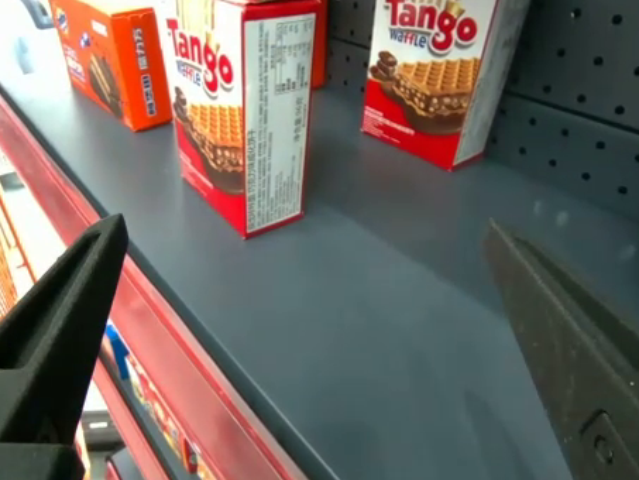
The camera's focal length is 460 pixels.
The camera's distance to the point at (x=628, y=86) comes out to 29.5 cm.
Looking at the point at (x=429, y=369) and the point at (x=342, y=153), the one further back is the point at (x=342, y=153).
The distance of the point at (x=628, y=86) from the point at (x=322, y=192) is about 19.5 cm.
A straight line from the point at (x=469, y=174) to the point at (x=342, y=153) would be 9.6 cm long.
